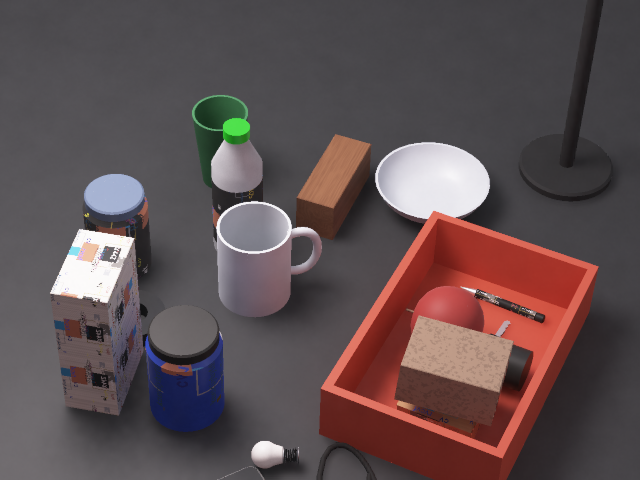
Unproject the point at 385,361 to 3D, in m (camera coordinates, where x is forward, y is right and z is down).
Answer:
(1.749, 0.073, 0.135)

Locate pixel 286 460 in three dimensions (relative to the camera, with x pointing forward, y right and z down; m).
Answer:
(1.634, -0.035, 0.228)

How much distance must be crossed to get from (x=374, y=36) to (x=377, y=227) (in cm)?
38.0

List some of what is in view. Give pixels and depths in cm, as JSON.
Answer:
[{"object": "box", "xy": [453, 370], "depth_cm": 161.0}, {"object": "pen", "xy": [506, 304], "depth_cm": 180.2}]

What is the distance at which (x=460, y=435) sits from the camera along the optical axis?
5.200ft

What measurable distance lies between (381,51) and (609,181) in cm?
38.4

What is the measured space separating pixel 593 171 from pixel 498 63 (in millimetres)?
252

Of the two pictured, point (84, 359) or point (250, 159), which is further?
point (250, 159)

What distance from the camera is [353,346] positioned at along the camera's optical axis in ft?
5.469

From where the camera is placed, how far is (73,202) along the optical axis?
192.4cm

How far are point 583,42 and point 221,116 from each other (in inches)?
17.49

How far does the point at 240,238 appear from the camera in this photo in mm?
1814

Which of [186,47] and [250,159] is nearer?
[250,159]

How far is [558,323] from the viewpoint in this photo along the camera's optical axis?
70.70 inches

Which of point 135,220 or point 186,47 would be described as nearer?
point 135,220

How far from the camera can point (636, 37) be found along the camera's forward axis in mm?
2189

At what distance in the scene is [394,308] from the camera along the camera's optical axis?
176.0 cm

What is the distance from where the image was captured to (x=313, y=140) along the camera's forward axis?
2.017 meters
